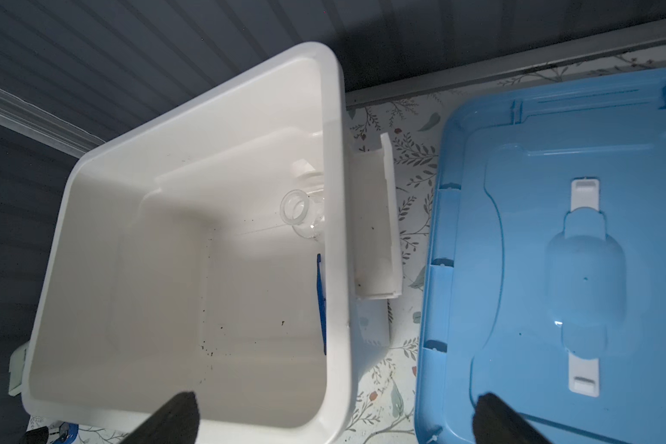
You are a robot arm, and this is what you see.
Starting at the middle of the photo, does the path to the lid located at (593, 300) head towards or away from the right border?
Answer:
Towards
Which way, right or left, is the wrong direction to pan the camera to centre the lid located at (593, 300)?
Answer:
Left
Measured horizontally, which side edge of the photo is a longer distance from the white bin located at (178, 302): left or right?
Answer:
Right
